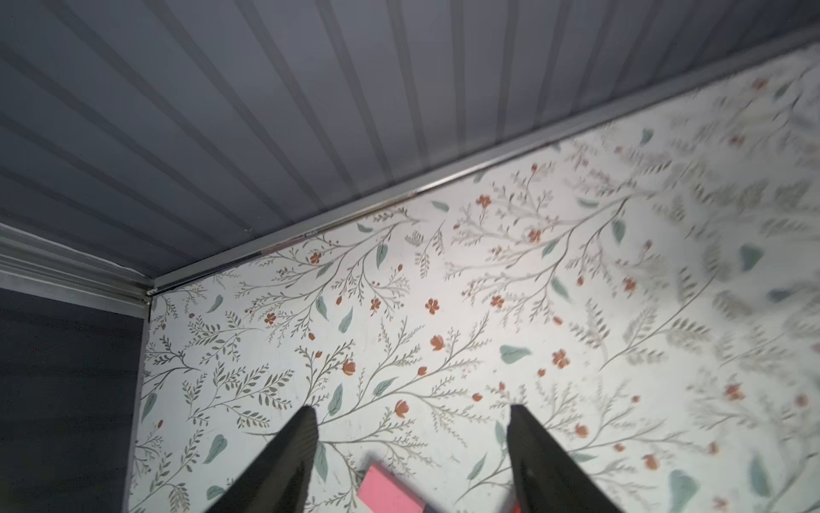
**Question:** In the end effector's frame, what's the up/down move from the current aim to the pink block near (385, 496)?
**Answer:** down by 21.8 centimetres

**Question:** To get my fingers lined up with the pink block near (385, 496), which way and how far do I move sideways?
**Answer:** left by 2.2 centimetres

**Question:** Give the depth of the pink block near (385, 496) relative to the camera.
**Answer:** about 26.6 centimetres

